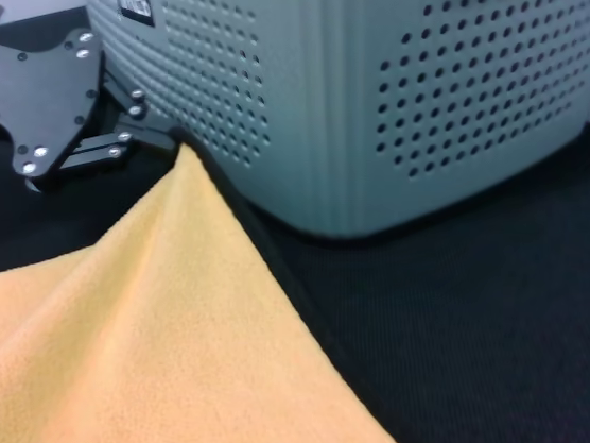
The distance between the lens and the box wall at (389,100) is 0.287 m.
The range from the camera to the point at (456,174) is 0.344 m.
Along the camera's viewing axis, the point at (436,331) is 0.279 m out.
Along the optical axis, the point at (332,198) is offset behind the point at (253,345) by 0.051 m.
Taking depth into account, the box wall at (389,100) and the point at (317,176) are 0.052 m apart.
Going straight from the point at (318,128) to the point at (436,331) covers 0.105 m.
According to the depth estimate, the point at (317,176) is 0.312 m from the camera.
